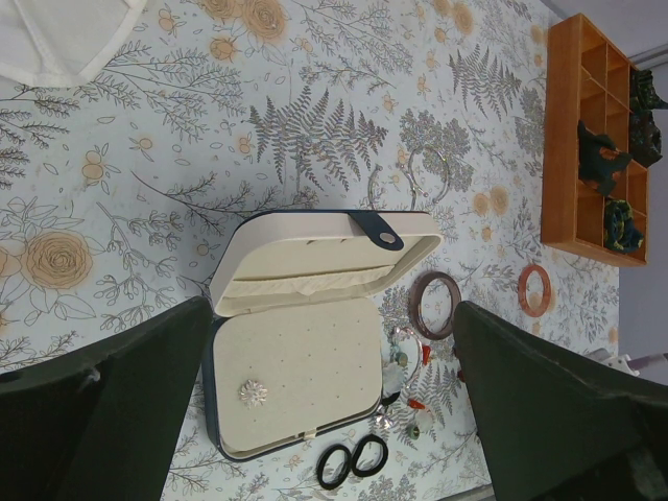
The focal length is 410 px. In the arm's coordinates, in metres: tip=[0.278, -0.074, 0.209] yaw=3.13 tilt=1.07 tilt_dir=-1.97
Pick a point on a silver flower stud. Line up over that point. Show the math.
Silver flower stud: pixel (252, 392)
Where the gripper would land: (183, 296)
Error right in the picture: about 0.043 m
Error up in the picture: about -0.072 m
Picture right, in the arm's axes = (cos(yaw), sin(yaw)) = (cos(3.13), sin(3.13)) = (-1.000, 0.012)
Picture up, in the arm's axes = (-sin(yaw), cos(yaw)) = (-0.012, -1.000)
Move = error right * picture right + error up * picture up = 0.043 * (-1.000, 0.012) + (-0.072) * (-0.012, -1.000) = (-0.042, 0.073) m
Goal = tip + move = (0.278, -0.074) + (-0.042, 0.073) = (0.236, -0.001) m
Length of the move = sqrt((-0.042)^2 + 0.073^2) = 0.084 m
Lined up before the move (within 0.02 m)? 0.084 >= 0.02, so no
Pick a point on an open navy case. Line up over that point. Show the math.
Open navy case: pixel (304, 365)
Where the gripper would land: (183, 296)
Error right in the picture: about 0.089 m
Error up in the picture: about -0.057 m
Picture right, in the arm's axes = (cos(yaw), sin(yaw)) = (cos(3.13), sin(3.13)) = (-1.000, 0.012)
Picture up, in the arm's axes = (-sin(yaw), cos(yaw)) = (-0.012, -1.000)
Move = error right * picture right + error up * picture up = 0.089 * (-1.000, 0.012) + (-0.057) * (-0.012, -1.000) = (-0.088, 0.058) m
Goal = tip + move = (0.278, -0.074) + (-0.088, 0.058) = (0.190, -0.016) m
Length of the move = sqrt((-0.088)^2 + 0.058^2) = 0.105 m
Lined up before the move (within 0.02 m)? 0.105 >= 0.02, so no
